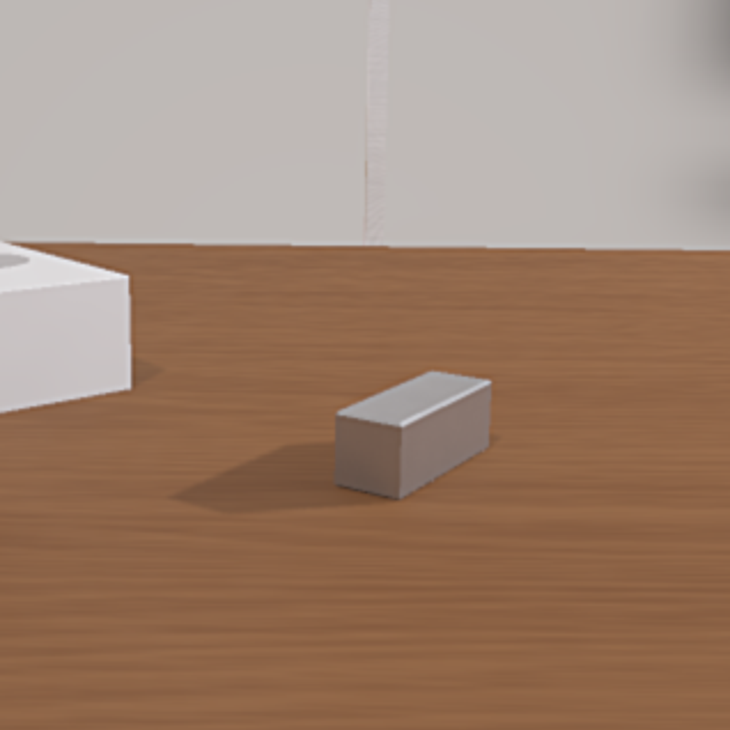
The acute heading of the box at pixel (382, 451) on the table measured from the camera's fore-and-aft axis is 31°.
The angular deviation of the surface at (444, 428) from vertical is 0°.
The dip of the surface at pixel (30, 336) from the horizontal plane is 90°.
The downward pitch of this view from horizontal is 14°.
